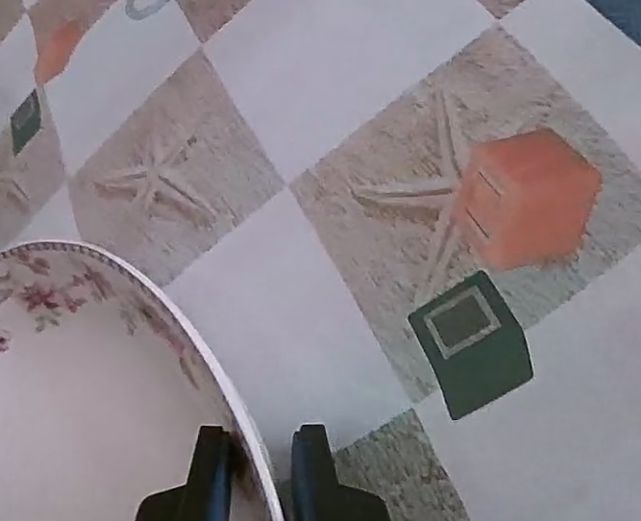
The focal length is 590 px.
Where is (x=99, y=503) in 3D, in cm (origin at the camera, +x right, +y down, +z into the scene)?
(-5.9, 6.6, 14.3)

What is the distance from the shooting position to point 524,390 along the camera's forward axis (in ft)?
0.35

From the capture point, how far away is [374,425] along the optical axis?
4.71 inches

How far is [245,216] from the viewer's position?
148 mm

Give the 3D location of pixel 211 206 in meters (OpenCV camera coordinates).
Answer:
(-0.029, -0.014, 0.154)

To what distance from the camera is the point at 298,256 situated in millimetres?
138

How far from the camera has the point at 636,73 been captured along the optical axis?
109mm

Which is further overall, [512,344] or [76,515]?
[76,515]

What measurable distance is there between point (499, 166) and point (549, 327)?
0.04 m

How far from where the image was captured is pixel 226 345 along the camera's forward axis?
142 mm

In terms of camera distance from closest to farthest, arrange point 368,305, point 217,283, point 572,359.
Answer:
point 572,359 → point 368,305 → point 217,283

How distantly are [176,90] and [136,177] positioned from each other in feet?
0.10

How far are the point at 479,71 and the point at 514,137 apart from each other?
0.063 feet

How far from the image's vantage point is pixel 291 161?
0.478 ft

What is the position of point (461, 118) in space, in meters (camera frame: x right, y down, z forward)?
(0.032, -0.031, 0.126)

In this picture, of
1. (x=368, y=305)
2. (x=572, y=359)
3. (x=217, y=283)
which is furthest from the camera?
(x=217, y=283)

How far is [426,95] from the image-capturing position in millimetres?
132

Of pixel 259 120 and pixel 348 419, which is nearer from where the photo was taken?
pixel 348 419

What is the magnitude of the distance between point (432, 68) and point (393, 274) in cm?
5.0

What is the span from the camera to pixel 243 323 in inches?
5.55

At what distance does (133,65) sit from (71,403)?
113mm

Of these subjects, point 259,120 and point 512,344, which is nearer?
point 512,344

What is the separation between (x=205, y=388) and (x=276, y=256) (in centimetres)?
3.6
